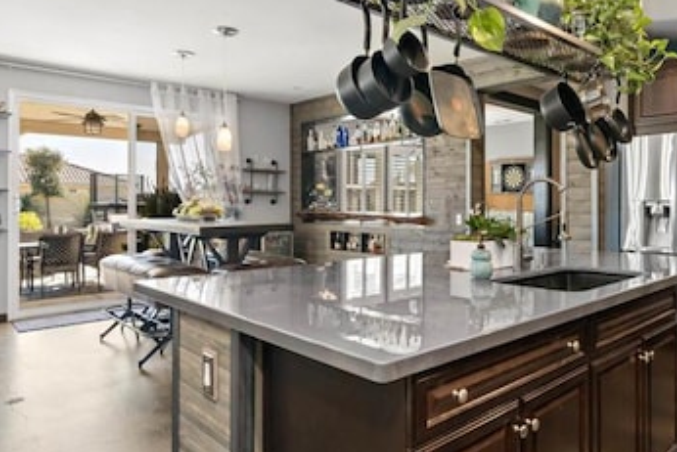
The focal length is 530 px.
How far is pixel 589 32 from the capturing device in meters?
2.31

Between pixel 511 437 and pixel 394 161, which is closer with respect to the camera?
pixel 511 437

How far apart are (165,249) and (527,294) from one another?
4.88m

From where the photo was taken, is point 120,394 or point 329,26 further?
point 329,26

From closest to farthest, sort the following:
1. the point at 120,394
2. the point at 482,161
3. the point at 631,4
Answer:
the point at 631,4, the point at 120,394, the point at 482,161

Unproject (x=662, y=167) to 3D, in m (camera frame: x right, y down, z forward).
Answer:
(2.41, -0.44, 3.70)

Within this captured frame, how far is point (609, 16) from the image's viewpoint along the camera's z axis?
2.28 m

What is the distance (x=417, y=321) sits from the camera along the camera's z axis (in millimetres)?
1376

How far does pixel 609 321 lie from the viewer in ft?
5.62

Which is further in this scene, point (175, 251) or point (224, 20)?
point (175, 251)

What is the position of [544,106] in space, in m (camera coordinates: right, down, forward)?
(0.98, -0.56, 2.38)

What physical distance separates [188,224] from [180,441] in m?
2.78

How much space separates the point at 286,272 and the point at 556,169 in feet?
14.6

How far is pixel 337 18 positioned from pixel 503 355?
11.1 feet

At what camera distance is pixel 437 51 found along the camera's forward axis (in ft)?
15.3

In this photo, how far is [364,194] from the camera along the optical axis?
667 cm

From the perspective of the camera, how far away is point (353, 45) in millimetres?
4747

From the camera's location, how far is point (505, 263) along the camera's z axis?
227cm

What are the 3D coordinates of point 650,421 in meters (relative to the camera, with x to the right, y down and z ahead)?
(1.21, 0.75, 1.99)

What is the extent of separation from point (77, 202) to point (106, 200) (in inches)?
12.5

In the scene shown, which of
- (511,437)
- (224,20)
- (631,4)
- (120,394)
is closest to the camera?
(511,437)

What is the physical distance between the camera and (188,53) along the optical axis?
5.14 metres

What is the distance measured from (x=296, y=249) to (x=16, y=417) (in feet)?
15.0
